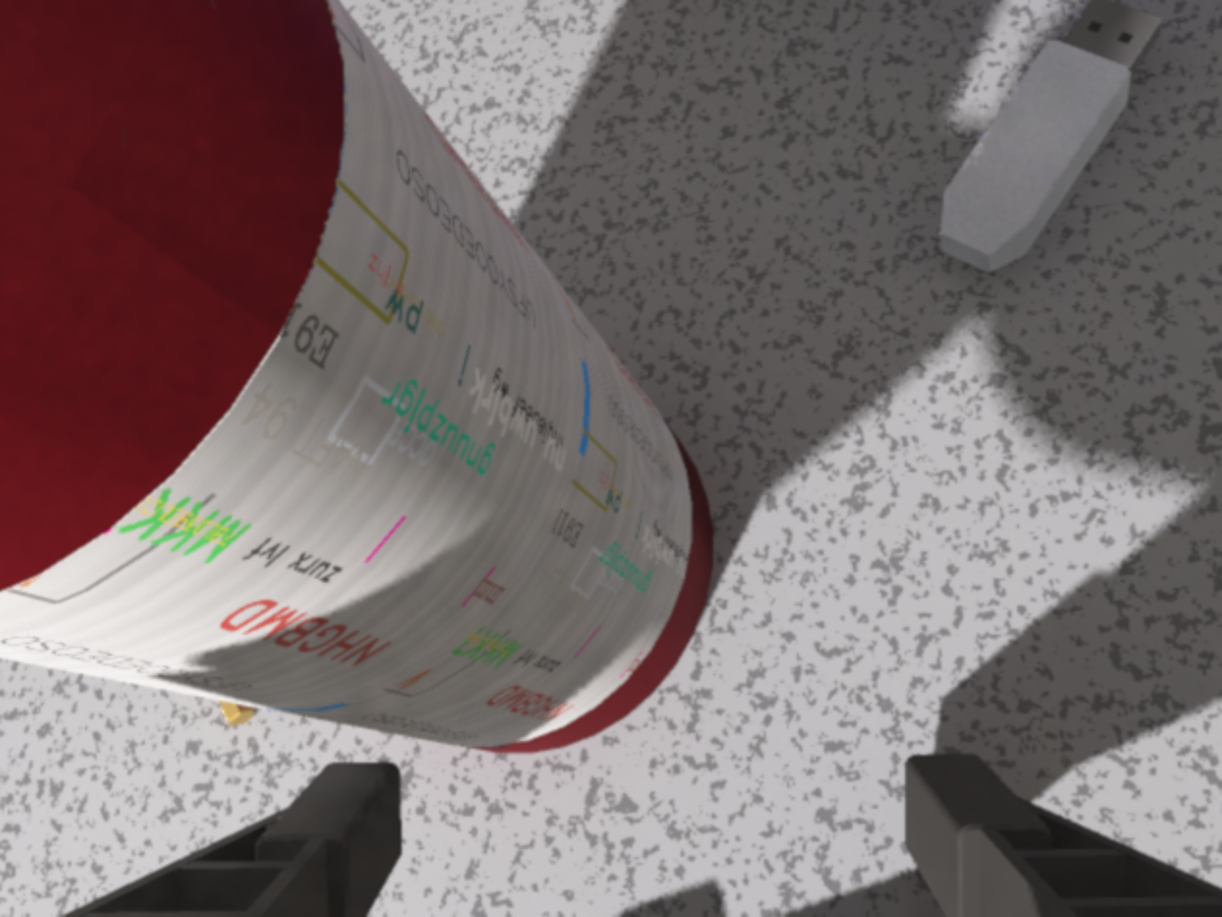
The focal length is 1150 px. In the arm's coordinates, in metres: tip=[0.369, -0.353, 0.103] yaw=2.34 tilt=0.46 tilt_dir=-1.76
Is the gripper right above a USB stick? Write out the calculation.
USB stick: pixel (1045, 136)
Spot straight below the gripper: (682, 810)
Offset right in the image ≈ 0.064 m
Offset up in the image ≈ 0.099 m
Image right, in the arm's axes = (cos(yaw), sin(yaw)) = (cos(2.34), sin(2.34)) = (-0.696, 0.718)
Image up, in the arm's axes = (-sin(yaw), cos(yaw)) = (-0.718, -0.696)
Move = offset right × image right + offset up × image up = 0.064 × (-0.696, 0.718) + 0.099 × (-0.718, -0.696) = (-0.116, -0.023) m
New position = tip + move = (0.369, -0.353) + (-0.116, -0.023) = (0.253, -0.376) m
Distance to move = √((-0.116)² + (-0.023)²) = 0.118 m
Lined up (within 0.02 m)? 0.118 ≥ 0.02, so no
